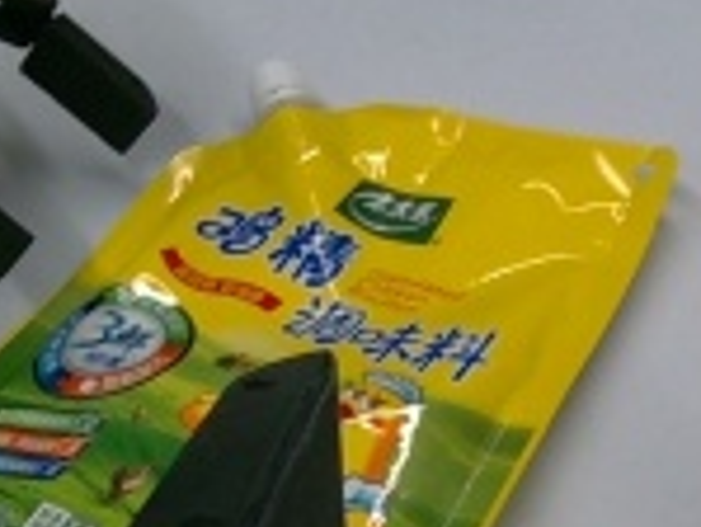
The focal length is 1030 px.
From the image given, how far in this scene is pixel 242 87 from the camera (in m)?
0.38

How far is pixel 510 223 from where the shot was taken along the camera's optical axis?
0.966ft

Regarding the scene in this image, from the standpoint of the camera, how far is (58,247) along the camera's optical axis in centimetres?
33.6

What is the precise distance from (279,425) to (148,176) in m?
0.27

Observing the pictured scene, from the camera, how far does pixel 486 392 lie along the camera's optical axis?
25.0cm

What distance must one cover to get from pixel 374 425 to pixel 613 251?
0.09 m

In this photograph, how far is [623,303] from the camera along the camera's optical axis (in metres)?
0.28

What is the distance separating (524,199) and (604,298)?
1.75 inches

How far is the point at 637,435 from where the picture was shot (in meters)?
0.25

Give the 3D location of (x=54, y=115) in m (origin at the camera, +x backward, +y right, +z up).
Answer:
(-0.381, -0.101, 0.050)

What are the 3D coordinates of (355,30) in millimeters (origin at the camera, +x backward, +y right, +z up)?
(-386, 4, 84)

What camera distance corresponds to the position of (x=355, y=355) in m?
0.27

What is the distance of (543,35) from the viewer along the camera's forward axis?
366 millimetres

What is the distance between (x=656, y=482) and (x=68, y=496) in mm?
139

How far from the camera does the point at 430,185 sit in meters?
0.31

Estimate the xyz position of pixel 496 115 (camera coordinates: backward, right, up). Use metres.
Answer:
(-0.342, 0.049, 0.049)
